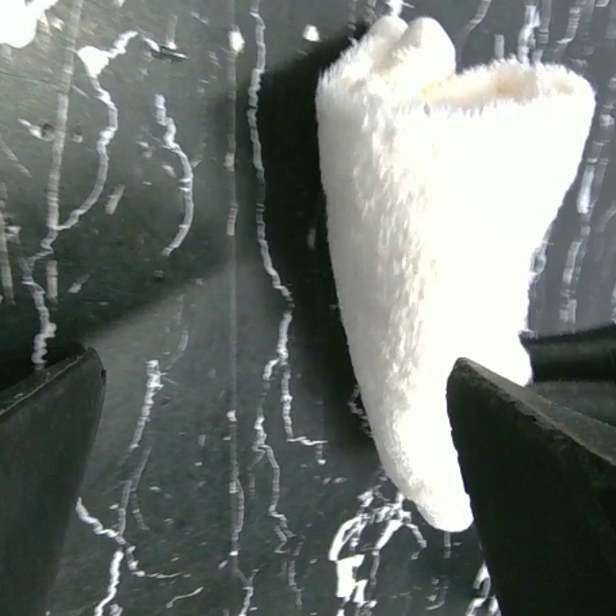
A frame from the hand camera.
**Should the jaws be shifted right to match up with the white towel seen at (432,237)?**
yep

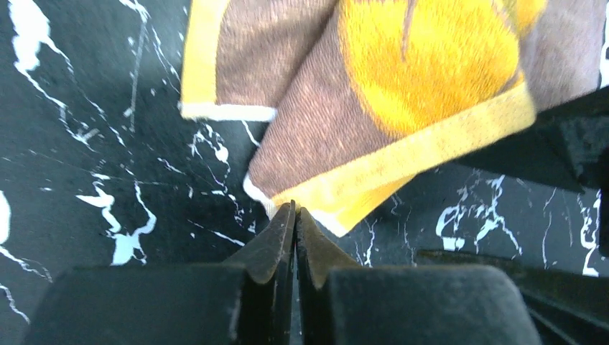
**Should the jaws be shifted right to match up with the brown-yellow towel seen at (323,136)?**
yep

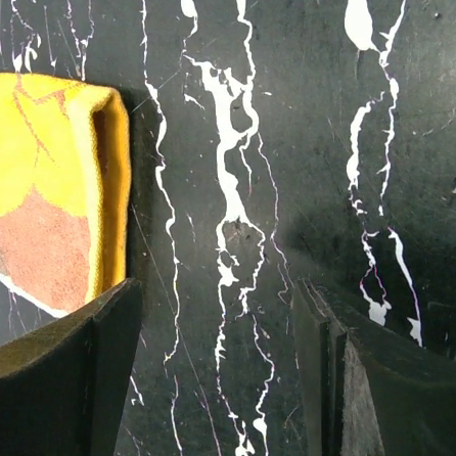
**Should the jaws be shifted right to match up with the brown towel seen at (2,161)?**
nope

